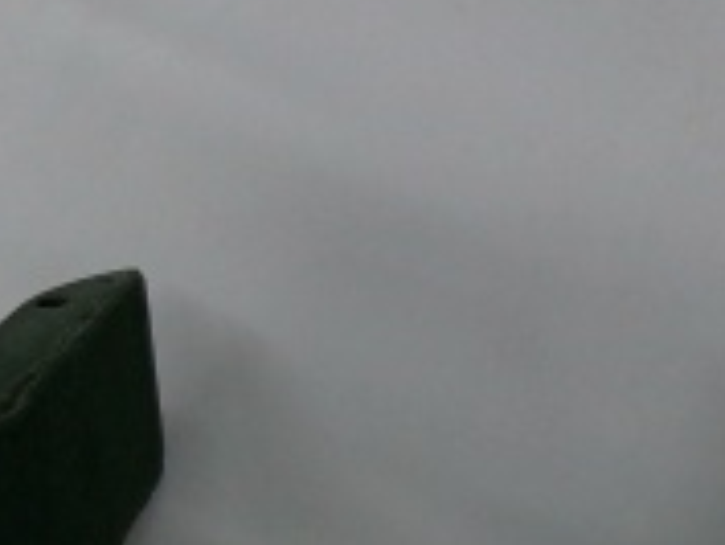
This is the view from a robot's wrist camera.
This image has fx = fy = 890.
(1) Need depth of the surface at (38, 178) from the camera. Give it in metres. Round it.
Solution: 0.13 metres
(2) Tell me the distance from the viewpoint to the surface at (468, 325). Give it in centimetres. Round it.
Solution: 11 centimetres
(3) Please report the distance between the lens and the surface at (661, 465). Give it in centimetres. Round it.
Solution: 10 centimetres
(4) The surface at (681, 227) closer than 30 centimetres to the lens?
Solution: yes
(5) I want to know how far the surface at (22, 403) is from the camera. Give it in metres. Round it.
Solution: 0.07 metres
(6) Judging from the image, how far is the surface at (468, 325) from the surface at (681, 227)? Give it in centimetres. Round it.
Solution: 3 centimetres
